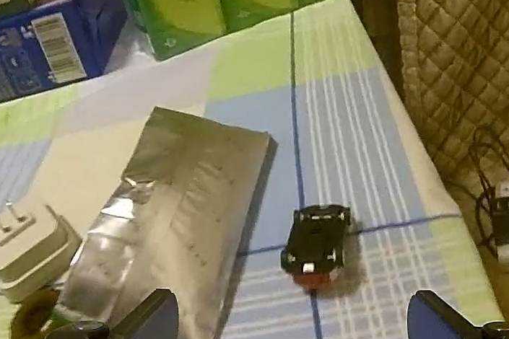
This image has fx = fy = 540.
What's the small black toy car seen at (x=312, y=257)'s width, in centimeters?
3.2 centimeters

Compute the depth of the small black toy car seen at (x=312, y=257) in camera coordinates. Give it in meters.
0.273 meters

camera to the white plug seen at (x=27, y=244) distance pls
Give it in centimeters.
30.8 centimeters

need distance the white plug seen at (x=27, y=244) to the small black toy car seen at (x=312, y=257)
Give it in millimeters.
180 millimeters

